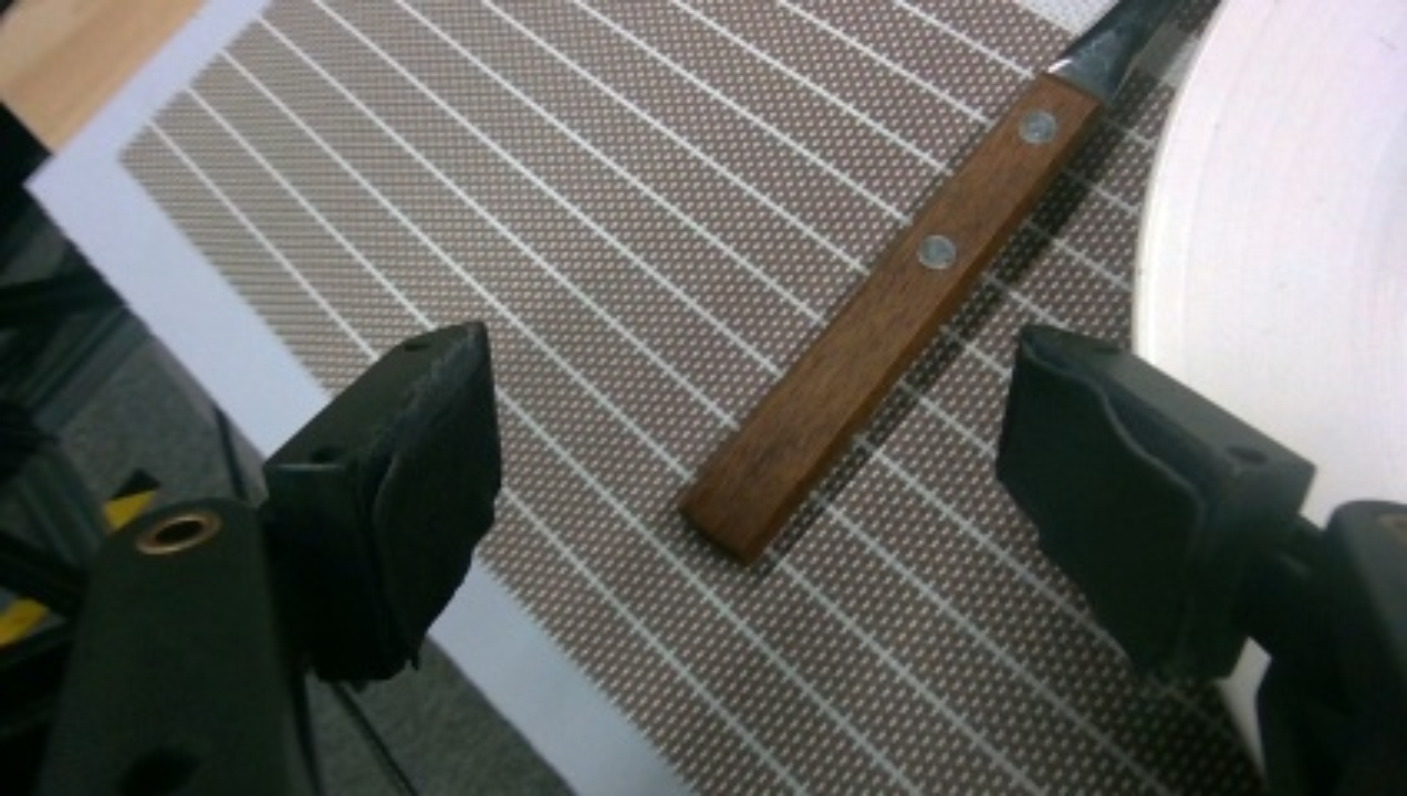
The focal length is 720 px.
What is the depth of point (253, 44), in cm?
18.0
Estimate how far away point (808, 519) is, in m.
0.126
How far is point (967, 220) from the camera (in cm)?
12.3
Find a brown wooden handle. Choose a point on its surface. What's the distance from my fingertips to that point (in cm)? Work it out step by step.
Where the fingertips would meet: pixel (767, 410), depth ≈ 11.2 cm
Brown wooden handle: pixel (754, 482), depth ≈ 12.2 cm
Forward = object depth - fingertip depth = 12.2 - 11.2 = 1.0 cm
Right of the fingertips ≈ -0.1 cm
Down from the fingertips ≈ 1.2 cm
Total distance = √(forward² + right² + down²) = √(1.0² + (-0.1)² + 1.2²) = 1.6 cm
